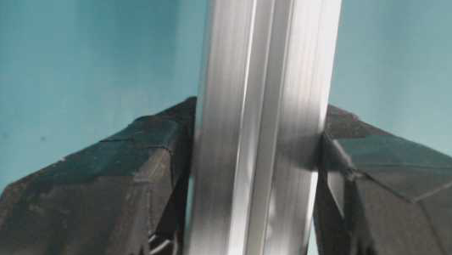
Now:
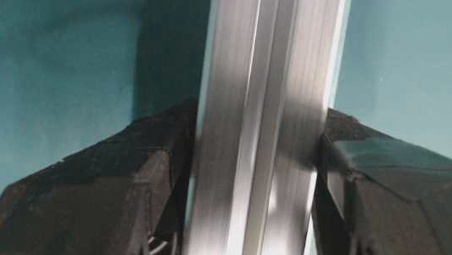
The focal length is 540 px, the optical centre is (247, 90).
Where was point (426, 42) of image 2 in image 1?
[358, 18]
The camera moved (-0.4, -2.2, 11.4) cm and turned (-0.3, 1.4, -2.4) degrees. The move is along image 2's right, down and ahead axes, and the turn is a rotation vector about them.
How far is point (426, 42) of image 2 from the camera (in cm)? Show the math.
Match in image 1: (358, 18)
Lens distortion: small
With the camera's turn undone = (358, 18) rotated by (0.3, -1.4, 2.4) degrees = (347, 20)
Disparity in x = 347 - 426 = -79 px
Pixels from centre = 347 - 247 = 100 px
Depth = (focal length · move right - pixels from centre · move ahead) / disparity = (540 · (-0.4) - 100 · 11.4) / (-79) = (-216 - 1140) / (-79) = -1356 / (-79) = 17.2 cm
